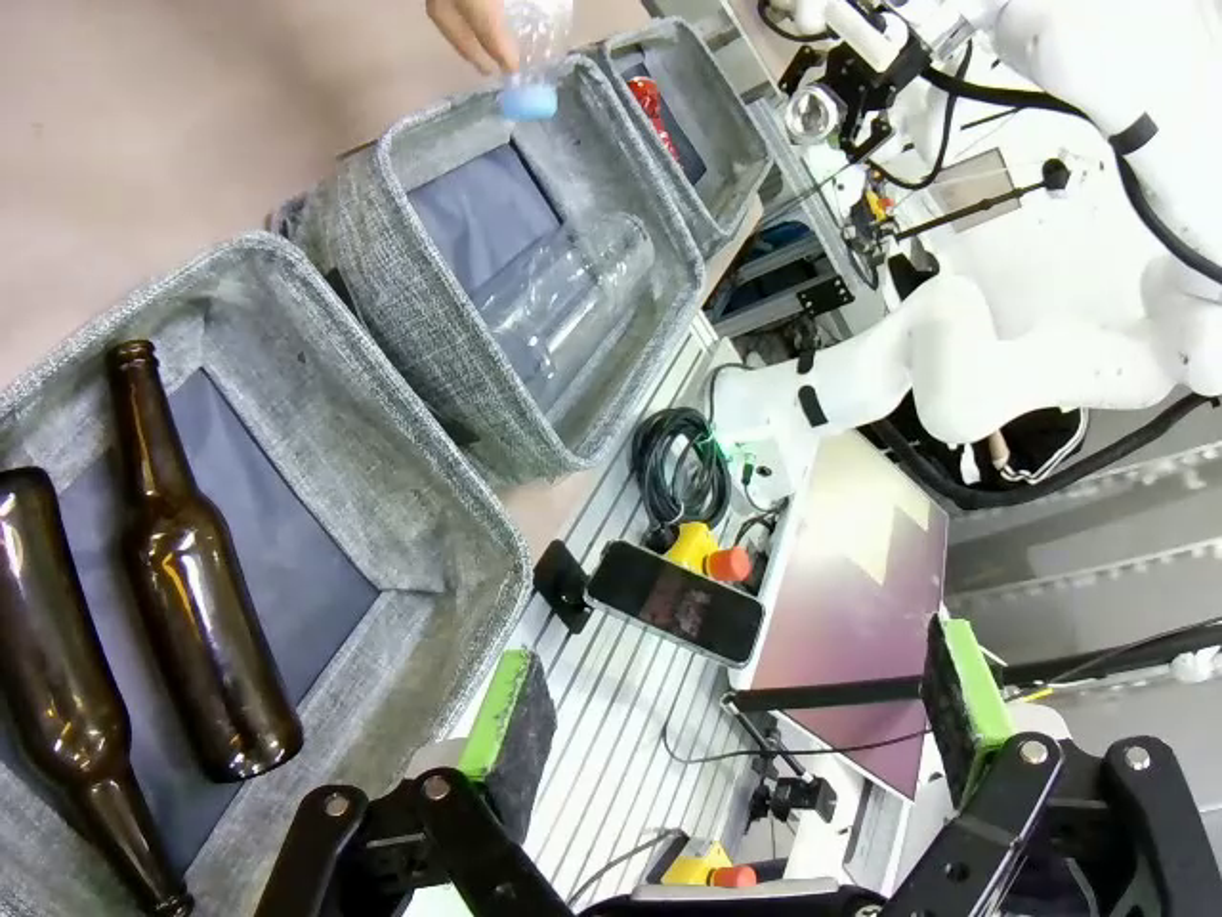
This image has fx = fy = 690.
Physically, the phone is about 16.3 cm in length.
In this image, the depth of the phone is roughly 62.0 cm.
